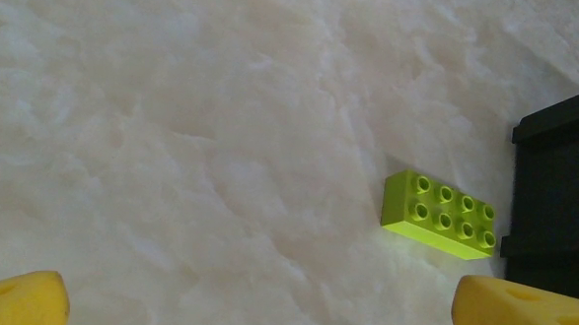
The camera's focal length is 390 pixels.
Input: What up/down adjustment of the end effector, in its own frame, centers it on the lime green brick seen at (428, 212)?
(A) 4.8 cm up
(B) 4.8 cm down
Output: B
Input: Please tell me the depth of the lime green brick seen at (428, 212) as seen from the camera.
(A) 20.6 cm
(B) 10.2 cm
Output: A
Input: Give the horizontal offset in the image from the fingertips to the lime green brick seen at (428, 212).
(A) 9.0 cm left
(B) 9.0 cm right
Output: B
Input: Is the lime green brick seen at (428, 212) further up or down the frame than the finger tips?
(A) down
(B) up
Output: B
